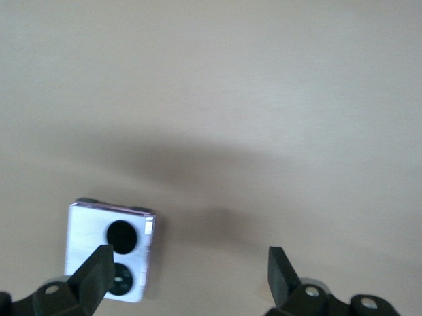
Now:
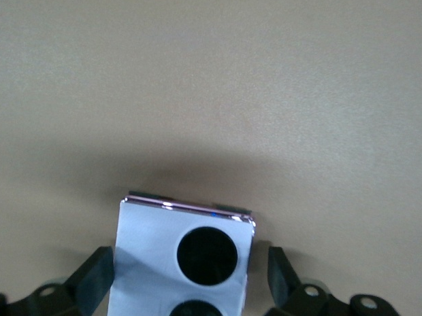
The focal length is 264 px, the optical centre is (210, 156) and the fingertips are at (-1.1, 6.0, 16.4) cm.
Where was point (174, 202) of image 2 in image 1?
[106, 205]
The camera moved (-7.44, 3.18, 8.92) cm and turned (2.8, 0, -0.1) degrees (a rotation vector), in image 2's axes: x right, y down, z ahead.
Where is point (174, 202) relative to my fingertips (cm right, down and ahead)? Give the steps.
Match in image 1: (106, 205)
Lens distortion: small
Without the rotation = (106, 205) rotated by (-2.8, 0, 0.1) degrees = (105, 218)
Parallax in x = 105 - 174 = -69 px
Pixels from centre = 105 - 210 = -105 px
Depth = (focal length * move right - pixels from centre * move ahead) / parallax = (264 * (-7.44) - (-105) * 8.92) / (-69) = (-1964.16 - (-936.6)) / (-69) = -1027.56 / (-69) = 14.9 cm
Right of the camera = (x - centre x) * depth / focal length = (174 - 210) * 14.9 / 264 = -2.0 cm
Down from the camera = (y - centre y) * depth / focal length = (202 - 156) * 14.9 / 264 = 2.6 cm
Offset = (right, down, depth) - fingertips = (-2.0, 2.6, 14.9) - (-1.1, 6.0, 16.4) = (-0.9, -3.4, -1.5) cm
Would closing now pinch that exact spot? no
